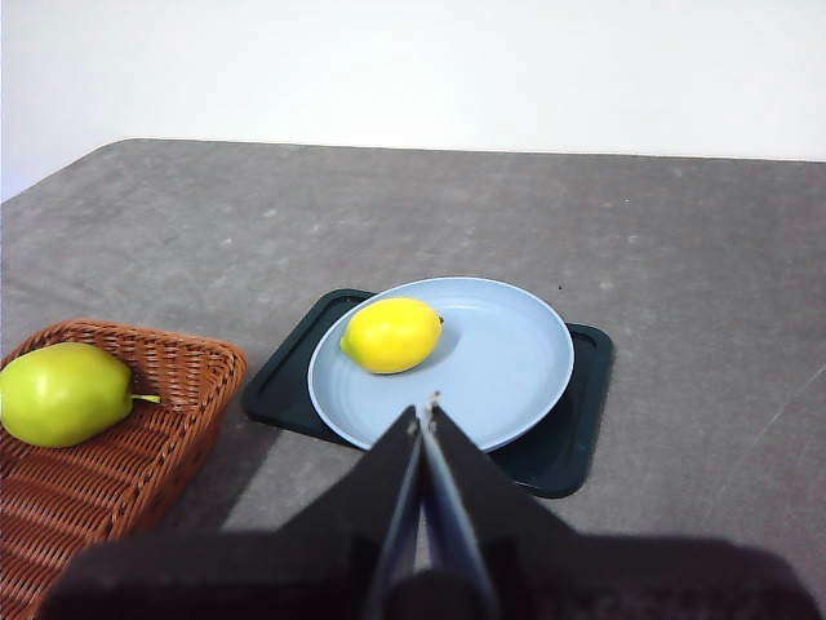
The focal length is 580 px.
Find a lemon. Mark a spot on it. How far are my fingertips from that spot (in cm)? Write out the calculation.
Where the fingertips would meet: pixel (427, 448), depth: about 12.3 cm
Lemon: pixel (394, 332), depth: about 43.1 cm
Forward = object depth - fingertip depth = 43.1 - 12.3 = 30.8 cm
Right of the fingertips: about -2.3 cm
Down from the fingertips: about -1.2 cm
Distance = sqrt(forward^2 + right^2 + down^2) = sqrt(30.8^2 + (-2.3)^2 + (-1.2)^2) = 30.9 cm
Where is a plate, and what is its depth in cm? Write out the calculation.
Location: (500, 364)
Edge pixels: (310, 361), (572, 364)
Size in pixels = sqrt((572 - 310)^2 + (364 - 361)^2) = 262 px
Real size: about 19.7 cm
Distance from the camera = focal length * real size / size in pixels = 580 * 19.7 / 262 = 43.6 cm
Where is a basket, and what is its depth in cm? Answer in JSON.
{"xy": [98, 490], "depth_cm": 40.0}
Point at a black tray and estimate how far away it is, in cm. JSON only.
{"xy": [549, 459], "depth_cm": 38.5}
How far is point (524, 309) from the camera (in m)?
0.479
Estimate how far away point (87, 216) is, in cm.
76.9
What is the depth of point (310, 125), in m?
0.864
